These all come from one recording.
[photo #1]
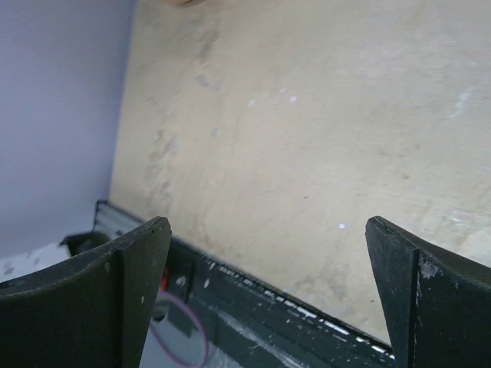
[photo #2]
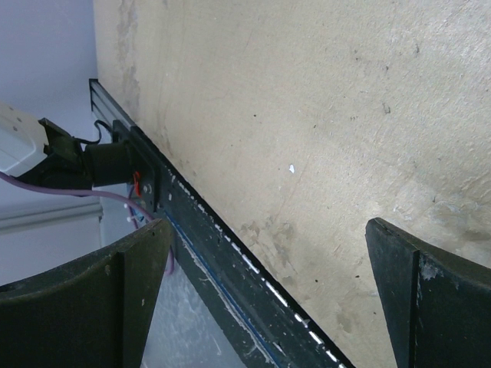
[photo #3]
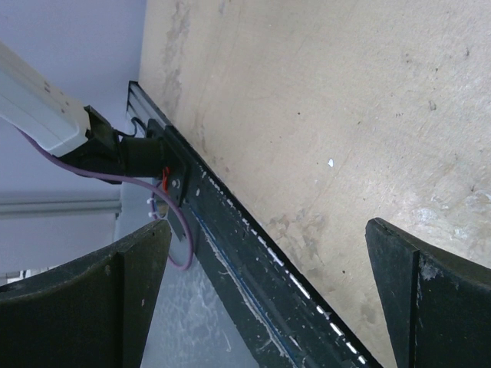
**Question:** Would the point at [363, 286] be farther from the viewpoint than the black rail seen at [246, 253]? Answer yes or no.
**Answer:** no

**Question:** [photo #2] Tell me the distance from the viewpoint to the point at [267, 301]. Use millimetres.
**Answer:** 279 millimetres

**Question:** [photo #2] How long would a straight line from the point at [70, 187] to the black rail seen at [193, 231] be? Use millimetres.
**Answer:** 196 millimetres

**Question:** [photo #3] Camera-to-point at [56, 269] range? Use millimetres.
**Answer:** 94 millimetres

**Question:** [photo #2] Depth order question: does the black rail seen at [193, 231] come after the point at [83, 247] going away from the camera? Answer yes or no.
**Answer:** no

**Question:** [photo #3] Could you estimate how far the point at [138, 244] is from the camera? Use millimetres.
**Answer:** 117 millimetres

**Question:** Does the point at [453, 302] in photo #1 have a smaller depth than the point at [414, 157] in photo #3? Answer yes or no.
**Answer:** yes

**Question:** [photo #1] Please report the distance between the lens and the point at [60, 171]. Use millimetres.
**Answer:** 726 millimetres

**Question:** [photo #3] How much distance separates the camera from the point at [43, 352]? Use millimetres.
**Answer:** 70 millimetres

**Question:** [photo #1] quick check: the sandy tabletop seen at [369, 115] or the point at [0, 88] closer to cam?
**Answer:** the sandy tabletop seen at [369, 115]

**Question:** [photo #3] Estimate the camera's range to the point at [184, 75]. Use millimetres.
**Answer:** 492 millimetres

